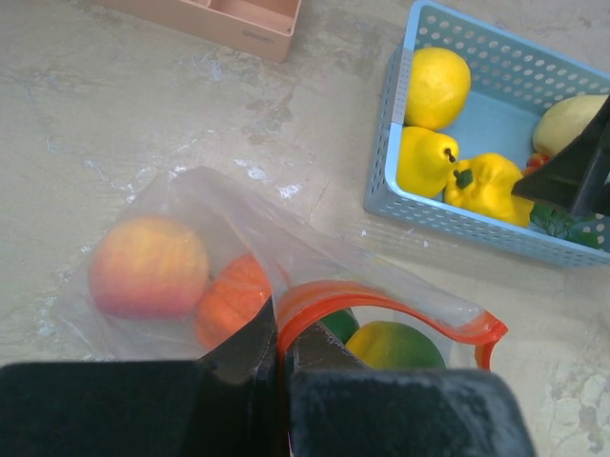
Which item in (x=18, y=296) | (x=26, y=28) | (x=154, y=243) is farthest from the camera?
(x=26, y=28)

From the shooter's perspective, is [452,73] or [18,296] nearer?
[18,296]

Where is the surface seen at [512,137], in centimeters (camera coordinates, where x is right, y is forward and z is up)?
(25.0, 45.3, 11.6)

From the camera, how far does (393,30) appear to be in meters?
0.45

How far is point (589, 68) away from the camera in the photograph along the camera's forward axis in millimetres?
397

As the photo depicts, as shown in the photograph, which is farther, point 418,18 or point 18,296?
point 418,18

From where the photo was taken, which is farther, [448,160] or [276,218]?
[276,218]

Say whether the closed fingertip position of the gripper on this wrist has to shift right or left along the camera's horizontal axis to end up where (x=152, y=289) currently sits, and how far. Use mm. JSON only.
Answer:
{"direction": "left", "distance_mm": 99}

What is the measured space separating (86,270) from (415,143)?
1.021 feet

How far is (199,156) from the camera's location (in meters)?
0.36

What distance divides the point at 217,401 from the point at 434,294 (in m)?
0.37

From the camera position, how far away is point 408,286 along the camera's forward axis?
379 millimetres

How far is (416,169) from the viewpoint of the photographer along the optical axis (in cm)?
33.9

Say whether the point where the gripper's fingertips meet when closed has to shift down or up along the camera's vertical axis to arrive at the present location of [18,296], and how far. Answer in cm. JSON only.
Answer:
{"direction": "down", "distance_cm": 2.7}

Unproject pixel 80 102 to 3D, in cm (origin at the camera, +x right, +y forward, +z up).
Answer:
(-21.2, 33.9, 12.0)

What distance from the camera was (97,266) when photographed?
0.25 metres

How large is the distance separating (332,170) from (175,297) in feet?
0.67

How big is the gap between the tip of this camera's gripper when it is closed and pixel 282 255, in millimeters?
199

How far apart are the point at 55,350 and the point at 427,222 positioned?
343mm

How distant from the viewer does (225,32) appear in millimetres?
370

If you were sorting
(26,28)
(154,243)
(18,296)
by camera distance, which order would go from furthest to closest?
(26,28), (18,296), (154,243)

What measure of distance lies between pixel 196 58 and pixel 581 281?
1.655 ft

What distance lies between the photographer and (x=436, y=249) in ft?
1.30

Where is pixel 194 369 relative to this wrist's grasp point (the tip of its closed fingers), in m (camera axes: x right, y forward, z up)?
(-0.002, -0.114, 0.012)

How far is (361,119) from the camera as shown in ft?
1.34

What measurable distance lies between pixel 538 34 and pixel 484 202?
0.33m

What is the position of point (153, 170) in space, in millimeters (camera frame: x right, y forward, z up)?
(-144, 342, 57)
